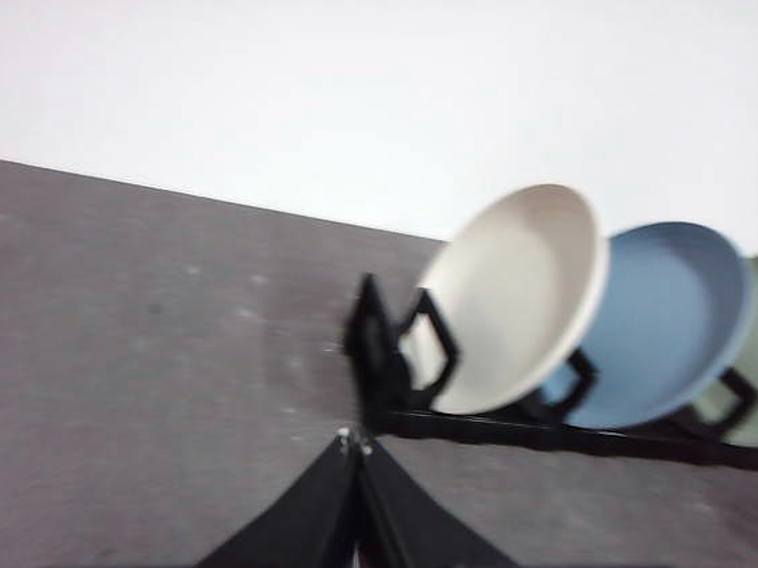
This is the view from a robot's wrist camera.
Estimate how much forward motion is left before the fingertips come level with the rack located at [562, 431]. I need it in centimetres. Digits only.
32.5
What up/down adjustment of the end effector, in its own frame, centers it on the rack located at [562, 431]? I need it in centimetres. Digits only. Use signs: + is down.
+18.4
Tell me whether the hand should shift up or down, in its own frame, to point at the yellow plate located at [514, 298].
down
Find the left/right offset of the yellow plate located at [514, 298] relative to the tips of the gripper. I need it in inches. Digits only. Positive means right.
+5.3
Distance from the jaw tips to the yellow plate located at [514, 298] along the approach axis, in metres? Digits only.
0.375
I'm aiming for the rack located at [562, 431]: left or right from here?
right
